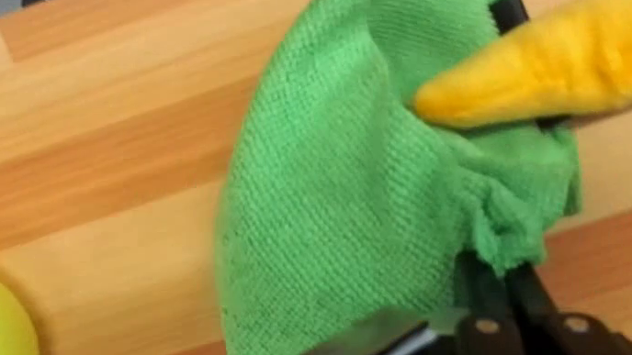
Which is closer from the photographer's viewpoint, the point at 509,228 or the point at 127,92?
the point at 509,228

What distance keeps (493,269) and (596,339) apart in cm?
4.4

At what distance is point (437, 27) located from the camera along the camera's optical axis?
8.47 inches

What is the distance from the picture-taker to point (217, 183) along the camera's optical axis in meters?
0.26

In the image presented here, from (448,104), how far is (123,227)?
139mm

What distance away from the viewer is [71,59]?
0.26 m

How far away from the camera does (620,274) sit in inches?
9.72

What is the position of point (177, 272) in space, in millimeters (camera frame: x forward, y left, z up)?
(271, 54, -38)

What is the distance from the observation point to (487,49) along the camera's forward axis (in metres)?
0.20

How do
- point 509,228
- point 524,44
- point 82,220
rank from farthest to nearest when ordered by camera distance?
1. point 82,220
2. point 524,44
3. point 509,228

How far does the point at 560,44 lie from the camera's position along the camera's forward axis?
198 millimetres

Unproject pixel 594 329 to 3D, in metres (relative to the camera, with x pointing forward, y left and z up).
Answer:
(0.121, -0.053, -0.029)

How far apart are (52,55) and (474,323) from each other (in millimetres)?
196

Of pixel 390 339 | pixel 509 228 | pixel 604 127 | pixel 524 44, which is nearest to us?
pixel 390 339

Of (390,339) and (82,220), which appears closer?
(390,339)

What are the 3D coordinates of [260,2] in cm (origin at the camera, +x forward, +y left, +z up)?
(24.7, 1.9, 6.2)

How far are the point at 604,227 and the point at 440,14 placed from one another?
4.09 inches

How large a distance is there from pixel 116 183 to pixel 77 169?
15 mm

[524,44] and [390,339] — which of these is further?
[524,44]

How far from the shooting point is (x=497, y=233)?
0.17 metres

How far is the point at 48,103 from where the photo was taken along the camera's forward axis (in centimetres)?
26.2

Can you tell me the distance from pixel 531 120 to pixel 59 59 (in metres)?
0.17

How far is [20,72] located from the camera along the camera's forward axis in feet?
0.85
